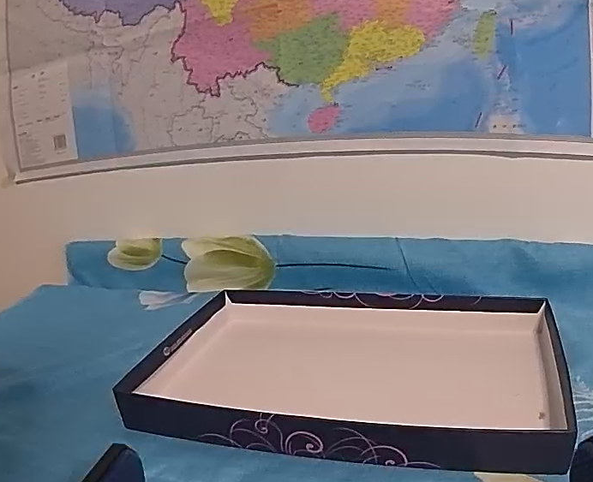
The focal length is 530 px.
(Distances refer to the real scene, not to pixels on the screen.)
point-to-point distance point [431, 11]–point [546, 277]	0.294 m
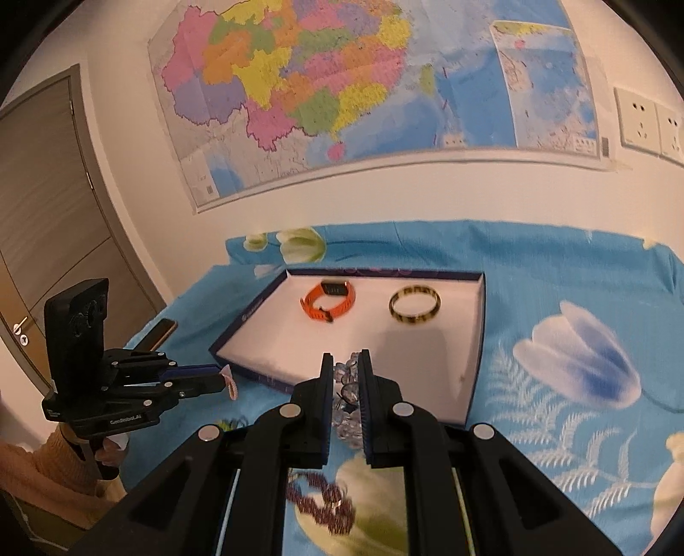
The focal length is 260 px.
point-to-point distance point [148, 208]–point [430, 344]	1.133 m
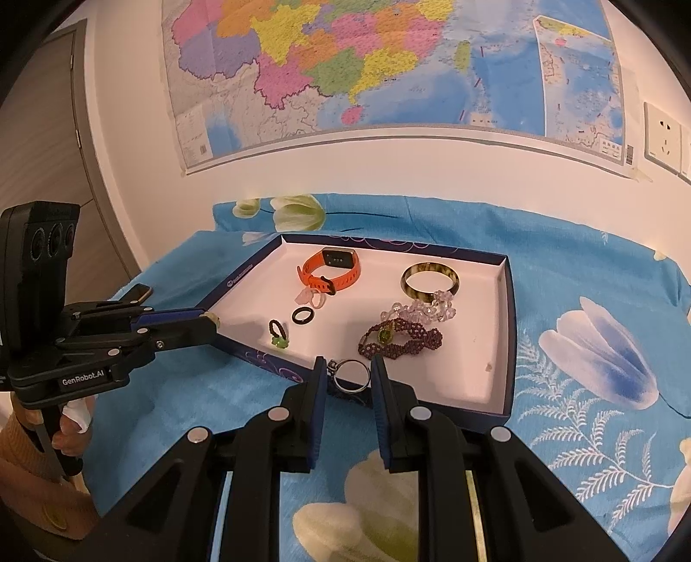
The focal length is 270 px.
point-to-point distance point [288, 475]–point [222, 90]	0.618 m
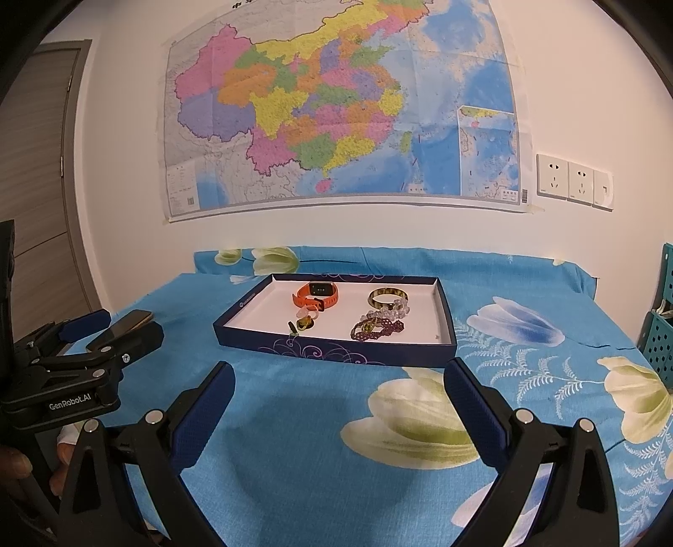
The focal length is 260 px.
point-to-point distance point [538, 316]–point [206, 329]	0.514 m
